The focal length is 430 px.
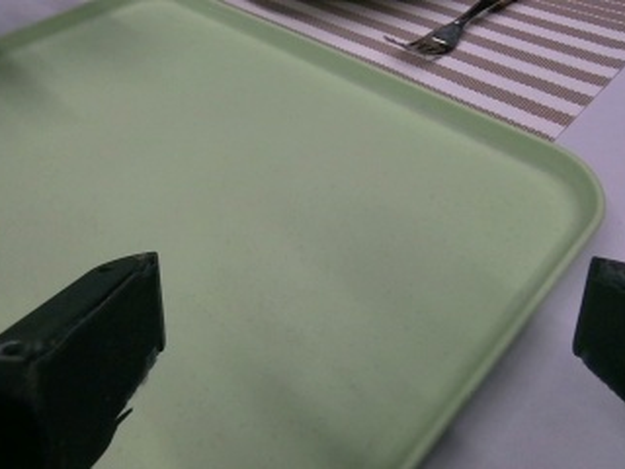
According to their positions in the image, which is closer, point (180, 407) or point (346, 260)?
point (180, 407)

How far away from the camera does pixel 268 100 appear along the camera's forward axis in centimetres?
24.4

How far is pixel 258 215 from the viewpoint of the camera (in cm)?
19.1

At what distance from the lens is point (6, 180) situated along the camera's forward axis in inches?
8.84

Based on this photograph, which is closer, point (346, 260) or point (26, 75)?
point (346, 260)

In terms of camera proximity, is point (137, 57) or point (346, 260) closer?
point (346, 260)

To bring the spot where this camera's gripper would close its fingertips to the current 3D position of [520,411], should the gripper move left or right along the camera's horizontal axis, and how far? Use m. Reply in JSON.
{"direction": "right", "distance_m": 0.053}

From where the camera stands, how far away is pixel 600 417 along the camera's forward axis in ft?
0.414

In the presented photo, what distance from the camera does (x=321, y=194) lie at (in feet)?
0.638

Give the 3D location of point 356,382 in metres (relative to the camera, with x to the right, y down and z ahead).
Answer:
(0.015, 0.049, 0.140)

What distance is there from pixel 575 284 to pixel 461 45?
7.05 inches

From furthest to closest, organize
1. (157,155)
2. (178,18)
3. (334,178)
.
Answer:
(178,18), (157,155), (334,178)

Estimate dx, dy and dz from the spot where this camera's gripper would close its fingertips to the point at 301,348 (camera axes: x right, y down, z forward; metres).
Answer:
(-0.016, 0.032, 0.038)

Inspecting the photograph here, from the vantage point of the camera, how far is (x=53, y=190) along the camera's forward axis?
0.216m

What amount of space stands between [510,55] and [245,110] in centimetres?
16.5

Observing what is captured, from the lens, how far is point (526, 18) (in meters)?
0.281

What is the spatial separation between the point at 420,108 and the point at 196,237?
0.430 ft

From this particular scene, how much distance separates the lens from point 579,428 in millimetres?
125

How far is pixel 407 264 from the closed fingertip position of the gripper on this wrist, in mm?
60

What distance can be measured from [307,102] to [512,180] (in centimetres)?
11.7

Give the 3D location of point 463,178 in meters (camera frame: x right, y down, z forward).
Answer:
(0.069, -0.025, 0.191)

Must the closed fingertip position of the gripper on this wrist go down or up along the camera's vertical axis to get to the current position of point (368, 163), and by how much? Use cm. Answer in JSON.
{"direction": "up", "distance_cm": 4.3}

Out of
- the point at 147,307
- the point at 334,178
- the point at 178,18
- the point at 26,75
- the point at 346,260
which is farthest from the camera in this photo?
the point at 178,18

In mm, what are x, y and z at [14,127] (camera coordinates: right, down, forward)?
(-175, -63, 253)

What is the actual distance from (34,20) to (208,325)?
0.336m

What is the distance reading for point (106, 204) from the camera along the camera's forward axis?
20.6cm

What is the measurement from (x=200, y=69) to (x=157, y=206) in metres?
0.118
